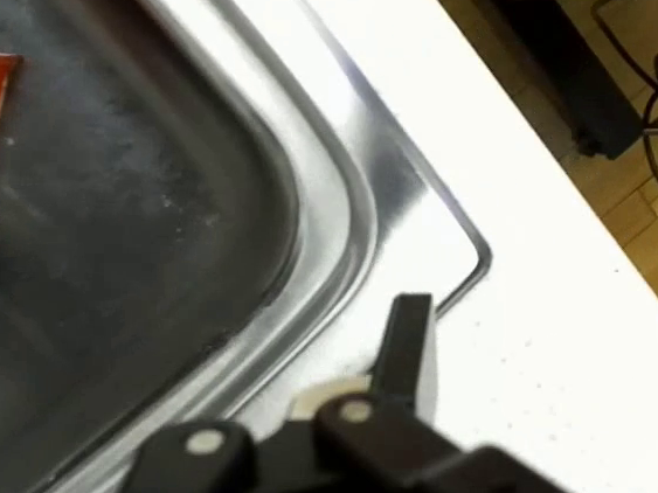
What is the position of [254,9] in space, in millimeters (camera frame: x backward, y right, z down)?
(-313, -26, -84)

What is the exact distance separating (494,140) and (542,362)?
0.096 m

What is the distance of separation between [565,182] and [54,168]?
24.8 centimetres

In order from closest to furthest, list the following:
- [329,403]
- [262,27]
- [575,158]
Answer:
[329,403] → [262,27] → [575,158]

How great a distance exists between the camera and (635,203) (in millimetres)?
1265

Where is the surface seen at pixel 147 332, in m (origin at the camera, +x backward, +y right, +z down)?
(-0.455, -0.088, 0.043)

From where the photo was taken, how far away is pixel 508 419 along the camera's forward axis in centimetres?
35.4

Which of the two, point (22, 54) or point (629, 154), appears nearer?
point (22, 54)

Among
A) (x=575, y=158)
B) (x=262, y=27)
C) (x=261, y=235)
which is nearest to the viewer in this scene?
(x=262, y=27)

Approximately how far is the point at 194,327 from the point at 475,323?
130 millimetres

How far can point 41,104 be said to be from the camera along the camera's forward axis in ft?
1.435

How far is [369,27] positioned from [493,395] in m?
0.157

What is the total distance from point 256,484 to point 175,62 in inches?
12.97

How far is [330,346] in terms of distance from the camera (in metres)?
0.339

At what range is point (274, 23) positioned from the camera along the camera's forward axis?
1.031 ft

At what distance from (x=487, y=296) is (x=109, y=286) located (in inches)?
8.02

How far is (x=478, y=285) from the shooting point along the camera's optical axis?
1.119 ft

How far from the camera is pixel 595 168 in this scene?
4.090ft

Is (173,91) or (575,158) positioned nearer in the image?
(173,91)

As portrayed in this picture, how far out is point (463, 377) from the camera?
0.348 m

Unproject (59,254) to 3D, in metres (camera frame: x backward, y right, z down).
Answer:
(-0.451, -0.128, 0.003)

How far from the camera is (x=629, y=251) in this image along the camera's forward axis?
4.191ft

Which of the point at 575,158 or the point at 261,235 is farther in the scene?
the point at 575,158
